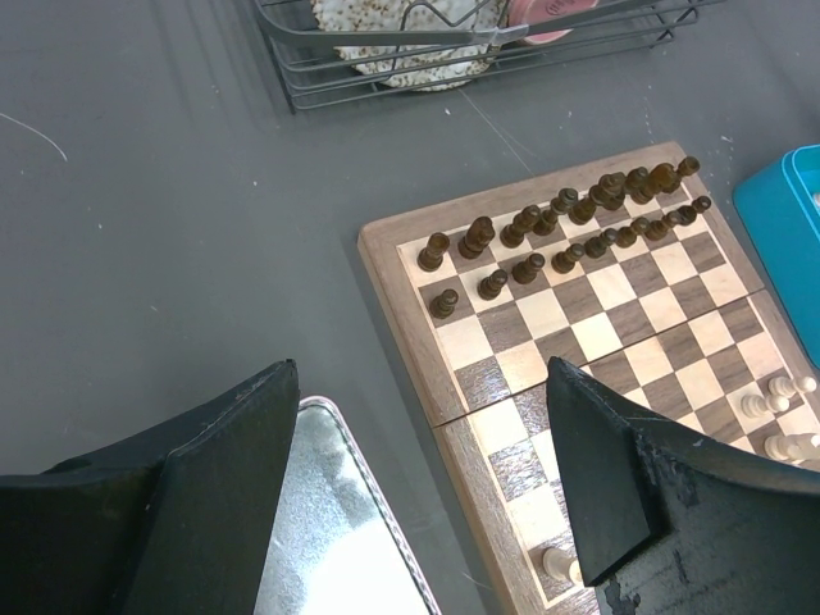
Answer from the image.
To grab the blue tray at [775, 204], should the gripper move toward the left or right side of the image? Right
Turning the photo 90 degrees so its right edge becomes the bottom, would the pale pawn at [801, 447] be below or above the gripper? Below
